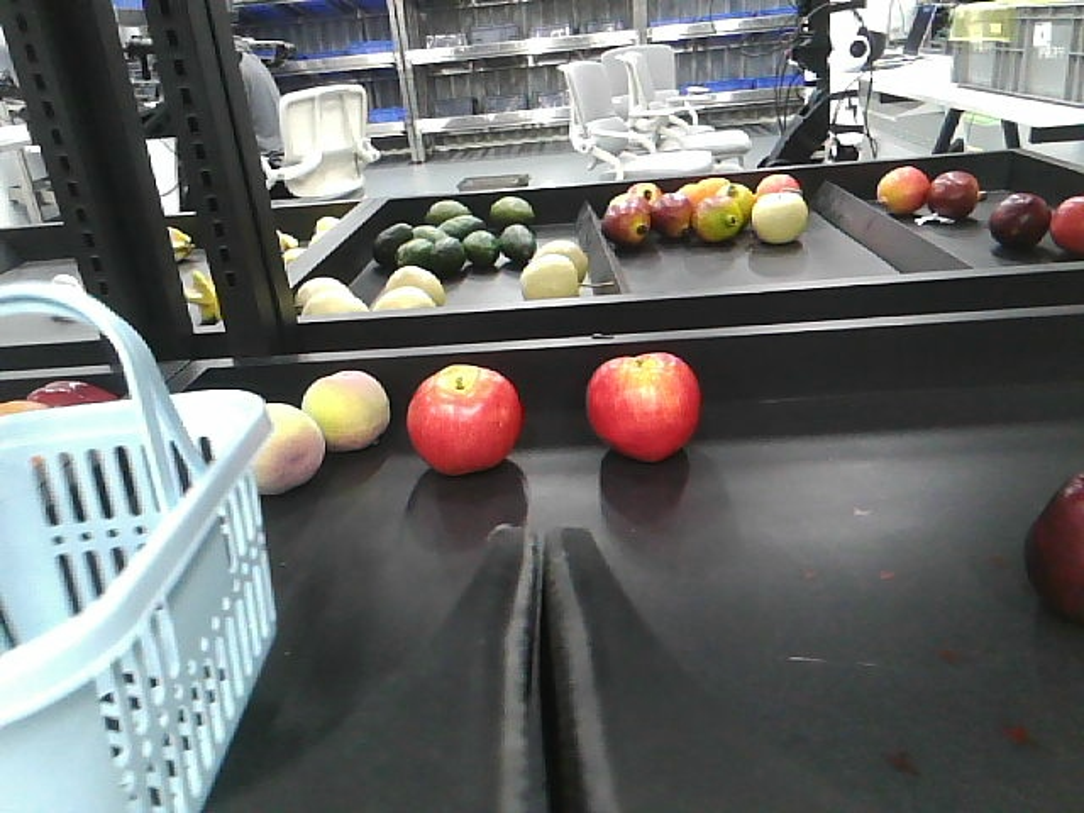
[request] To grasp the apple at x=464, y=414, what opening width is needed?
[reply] approx. 4 in
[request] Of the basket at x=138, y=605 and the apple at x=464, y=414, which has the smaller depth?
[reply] the basket
